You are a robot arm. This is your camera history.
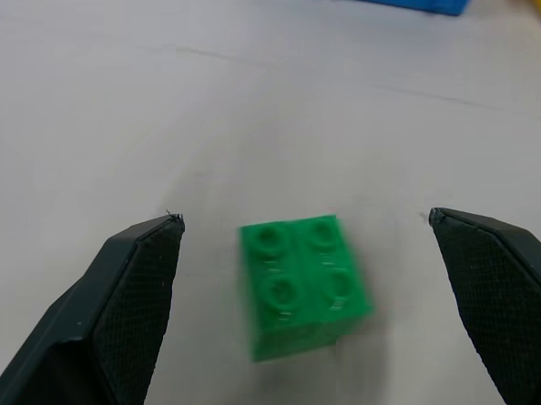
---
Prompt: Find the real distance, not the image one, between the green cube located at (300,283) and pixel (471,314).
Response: approx. 4.3 cm

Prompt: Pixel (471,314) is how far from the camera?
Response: approx. 8.0 cm

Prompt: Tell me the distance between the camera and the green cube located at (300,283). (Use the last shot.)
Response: approx. 10.2 cm

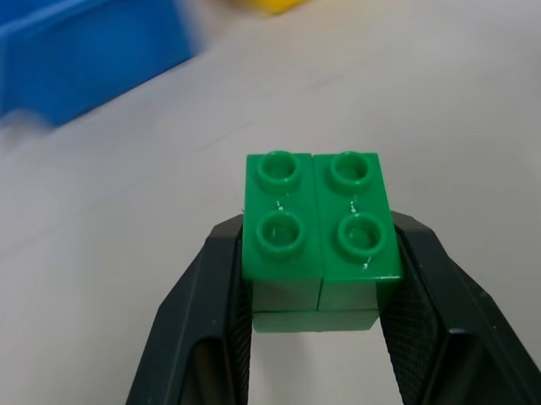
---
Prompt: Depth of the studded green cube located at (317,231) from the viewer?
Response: approx. 7.3 cm

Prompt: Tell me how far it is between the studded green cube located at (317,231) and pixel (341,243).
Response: approx. 0.6 cm

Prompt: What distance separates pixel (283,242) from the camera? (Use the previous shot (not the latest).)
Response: approx. 10.9 cm

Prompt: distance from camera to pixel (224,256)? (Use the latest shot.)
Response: approx. 7.0 cm

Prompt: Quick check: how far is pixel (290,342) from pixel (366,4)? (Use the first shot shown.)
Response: approx. 26.6 cm

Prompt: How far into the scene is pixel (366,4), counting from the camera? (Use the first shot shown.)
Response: approx. 27.4 cm

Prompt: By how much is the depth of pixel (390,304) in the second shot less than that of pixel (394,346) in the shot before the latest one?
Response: 4.1 cm

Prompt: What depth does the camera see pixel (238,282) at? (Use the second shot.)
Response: approx. 6.7 cm

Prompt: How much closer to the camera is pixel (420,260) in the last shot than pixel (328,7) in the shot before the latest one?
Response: 19.9 cm

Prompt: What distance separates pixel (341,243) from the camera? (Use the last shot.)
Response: approx. 6.9 cm

